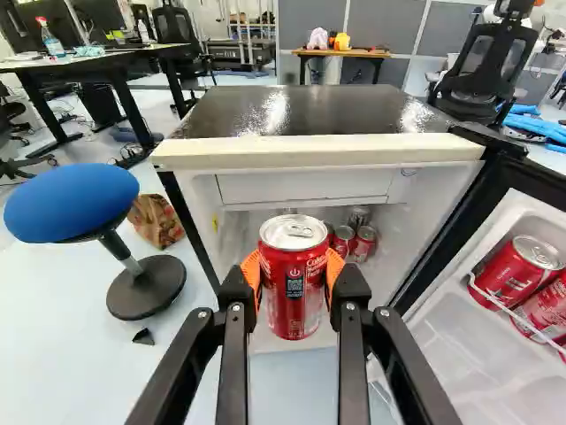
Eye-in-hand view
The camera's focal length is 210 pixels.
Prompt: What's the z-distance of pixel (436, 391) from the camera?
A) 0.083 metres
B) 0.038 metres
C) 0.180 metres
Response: A

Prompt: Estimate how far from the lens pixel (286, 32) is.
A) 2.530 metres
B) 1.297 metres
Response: A

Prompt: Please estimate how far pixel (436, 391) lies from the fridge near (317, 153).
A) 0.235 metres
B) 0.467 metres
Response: A

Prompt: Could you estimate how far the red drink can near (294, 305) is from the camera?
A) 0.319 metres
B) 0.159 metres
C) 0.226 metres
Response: B

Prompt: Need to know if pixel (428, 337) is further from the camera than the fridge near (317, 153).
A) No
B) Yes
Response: B

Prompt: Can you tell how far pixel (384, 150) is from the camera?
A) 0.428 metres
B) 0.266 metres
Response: B

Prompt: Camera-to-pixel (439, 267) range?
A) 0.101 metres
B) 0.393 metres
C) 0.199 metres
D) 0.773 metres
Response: B

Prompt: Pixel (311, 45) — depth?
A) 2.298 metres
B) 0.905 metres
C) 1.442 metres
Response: A

